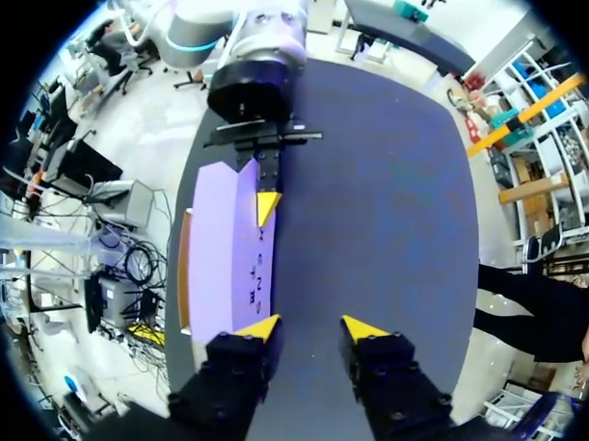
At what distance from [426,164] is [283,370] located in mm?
530

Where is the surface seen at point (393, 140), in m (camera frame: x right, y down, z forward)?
(0.223, -0.191, 0.398)

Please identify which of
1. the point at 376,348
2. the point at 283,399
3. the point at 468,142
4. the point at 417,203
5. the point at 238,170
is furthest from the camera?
the point at 468,142

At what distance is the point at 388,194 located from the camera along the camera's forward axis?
0.36m

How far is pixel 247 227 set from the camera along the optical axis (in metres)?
0.18

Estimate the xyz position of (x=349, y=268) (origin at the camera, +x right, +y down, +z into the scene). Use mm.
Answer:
(93, 80, 326)

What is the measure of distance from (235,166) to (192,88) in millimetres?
1688

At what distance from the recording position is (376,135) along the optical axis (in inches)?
15.60

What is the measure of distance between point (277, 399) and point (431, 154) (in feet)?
2.10

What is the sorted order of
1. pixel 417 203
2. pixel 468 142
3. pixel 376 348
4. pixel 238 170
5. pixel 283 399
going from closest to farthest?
1. pixel 376 348
2. pixel 238 170
3. pixel 283 399
4. pixel 417 203
5. pixel 468 142

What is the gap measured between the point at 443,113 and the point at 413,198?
0.40 meters

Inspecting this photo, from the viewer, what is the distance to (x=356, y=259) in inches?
12.99

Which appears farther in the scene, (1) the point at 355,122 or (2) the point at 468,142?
(2) the point at 468,142

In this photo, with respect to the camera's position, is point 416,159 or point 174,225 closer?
point 174,225

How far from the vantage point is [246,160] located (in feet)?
0.68

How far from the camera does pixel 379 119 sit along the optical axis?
0.41m

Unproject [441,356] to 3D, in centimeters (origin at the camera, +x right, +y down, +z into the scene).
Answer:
(33.3, 30.5, 28.9)

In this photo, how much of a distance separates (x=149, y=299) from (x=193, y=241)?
1.10 m

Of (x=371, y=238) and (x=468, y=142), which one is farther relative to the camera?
(x=468, y=142)

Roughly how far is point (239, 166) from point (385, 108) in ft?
1.40

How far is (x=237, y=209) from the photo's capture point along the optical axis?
15.7cm

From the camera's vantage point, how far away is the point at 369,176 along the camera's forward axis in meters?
0.37

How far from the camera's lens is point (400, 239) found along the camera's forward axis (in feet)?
1.13
